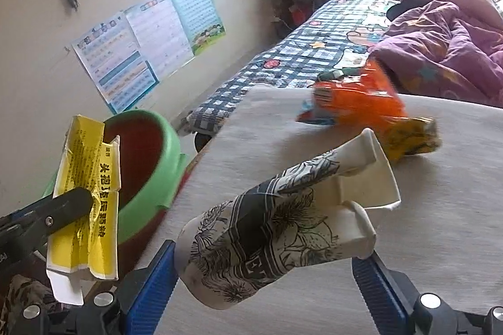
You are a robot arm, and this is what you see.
Estimate the width of the crushed paper cup: is it above 20mm? Write 1 for yes and 0 for no.

1

The small yellow packet is where the crushed paper cup has to end up. Which way does it move, left or right?

right

The small yellow packet is staying where it is; to get the crushed paper cup there, must it go farther from the camera or closer to it?

farther

Image-space vertical direction of the small yellow packet relative to the crushed paper cup: up or down?

up

Would you say the orange snack bag at (359, 98) is closer to the viewer than the crushed paper cup, or farther from the viewer?

farther

Identify the direction, left or right, in which the orange snack bag at (359, 98) must move to be horizontally centred in the picture.

left

On the screen, to get to the crushed paper cup, which vertical direction does the orange snack bag at (359, 98) need to take?

down

